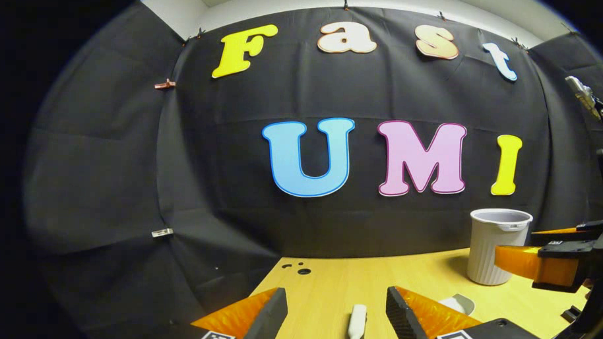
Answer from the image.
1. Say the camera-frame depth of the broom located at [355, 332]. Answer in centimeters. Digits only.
30.8
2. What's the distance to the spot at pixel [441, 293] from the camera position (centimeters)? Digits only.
43.5
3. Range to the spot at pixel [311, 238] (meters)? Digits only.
0.822
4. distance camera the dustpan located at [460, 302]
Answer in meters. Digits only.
0.344
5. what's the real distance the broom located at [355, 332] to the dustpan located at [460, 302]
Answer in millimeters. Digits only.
332
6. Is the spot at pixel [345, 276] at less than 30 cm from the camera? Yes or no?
No
